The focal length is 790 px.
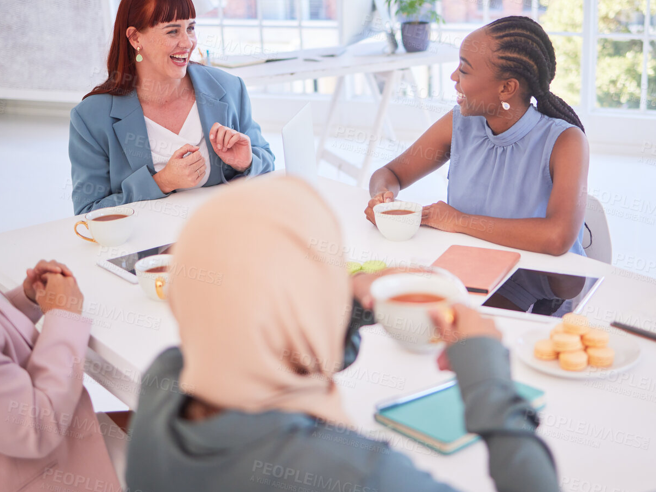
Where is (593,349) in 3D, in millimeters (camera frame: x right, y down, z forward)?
(420, 164, 1219)

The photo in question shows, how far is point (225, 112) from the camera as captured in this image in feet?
8.17

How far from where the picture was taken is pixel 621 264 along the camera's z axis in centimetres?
353

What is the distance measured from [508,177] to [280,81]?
6.67 feet

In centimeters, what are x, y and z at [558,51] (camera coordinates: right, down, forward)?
(164, -138, 552)

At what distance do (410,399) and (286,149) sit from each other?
0.86m

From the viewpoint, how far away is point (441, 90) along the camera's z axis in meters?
6.21

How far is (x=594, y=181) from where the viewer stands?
478cm

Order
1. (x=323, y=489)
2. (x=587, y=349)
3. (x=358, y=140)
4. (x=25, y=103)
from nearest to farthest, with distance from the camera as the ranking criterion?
(x=323, y=489) → (x=587, y=349) → (x=358, y=140) → (x=25, y=103)

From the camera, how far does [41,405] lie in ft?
4.34

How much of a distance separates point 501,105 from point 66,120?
5727mm

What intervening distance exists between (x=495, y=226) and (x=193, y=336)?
1190 mm

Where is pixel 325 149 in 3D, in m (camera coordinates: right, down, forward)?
(-0.01, -0.57, 4.65)

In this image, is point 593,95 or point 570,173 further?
point 593,95

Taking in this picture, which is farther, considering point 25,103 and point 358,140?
point 25,103

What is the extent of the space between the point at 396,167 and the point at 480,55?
0.45 meters

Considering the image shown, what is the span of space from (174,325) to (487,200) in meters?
1.10

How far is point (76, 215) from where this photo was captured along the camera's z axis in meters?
2.26

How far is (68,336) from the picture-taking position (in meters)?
1.40

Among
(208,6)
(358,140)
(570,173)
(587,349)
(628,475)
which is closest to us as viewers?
(628,475)

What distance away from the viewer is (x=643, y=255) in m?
3.66

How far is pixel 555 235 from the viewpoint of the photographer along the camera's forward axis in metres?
1.75

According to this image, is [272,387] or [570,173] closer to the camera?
[272,387]
